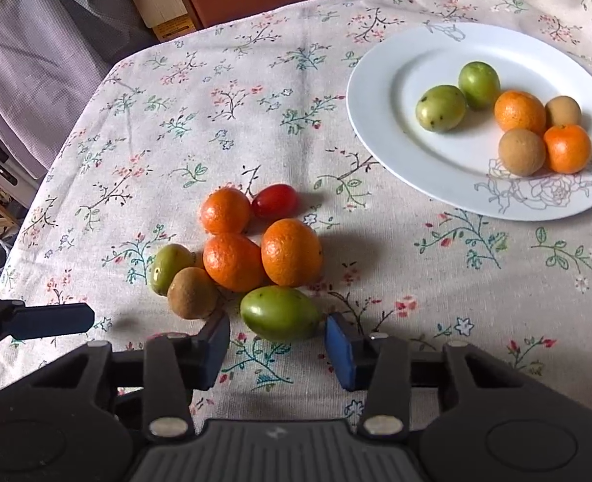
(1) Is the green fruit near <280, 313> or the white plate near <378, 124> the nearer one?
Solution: The green fruit.
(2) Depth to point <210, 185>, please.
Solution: Roughly 247mm.
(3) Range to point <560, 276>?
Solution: Roughly 152mm.
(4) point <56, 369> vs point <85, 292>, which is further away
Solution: Point <85, 292>.
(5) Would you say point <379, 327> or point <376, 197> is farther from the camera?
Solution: Point <376, 197>.
